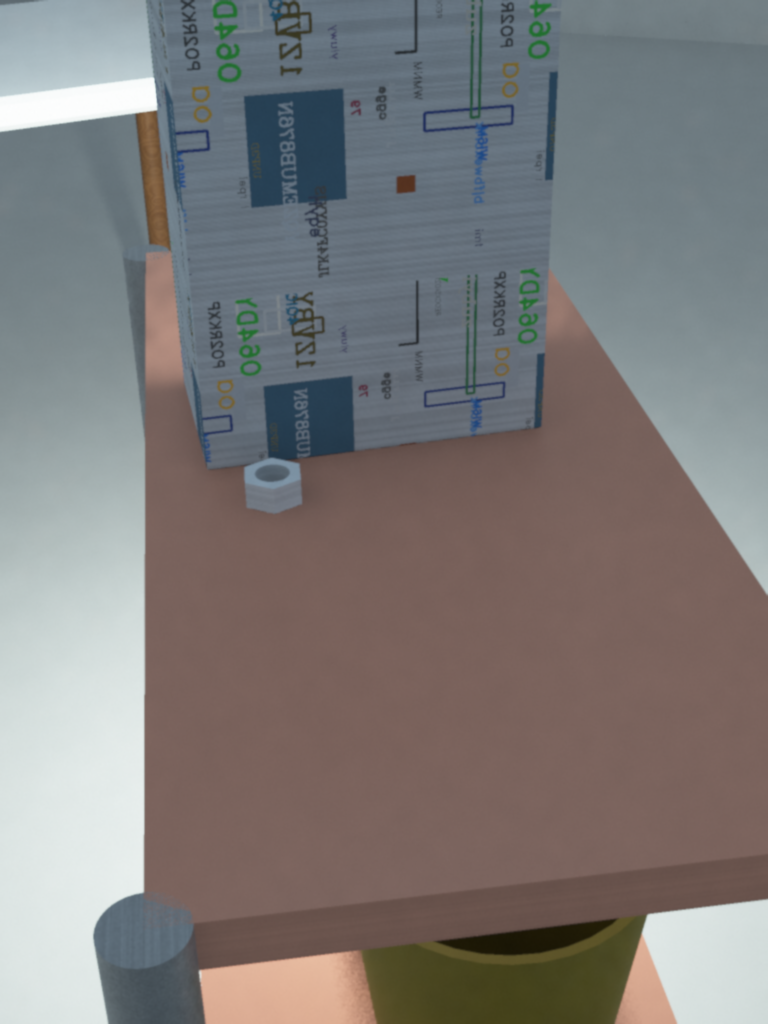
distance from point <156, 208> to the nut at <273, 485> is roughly 1457mm
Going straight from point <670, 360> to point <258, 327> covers 1503mm.
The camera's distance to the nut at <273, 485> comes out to 399mm.
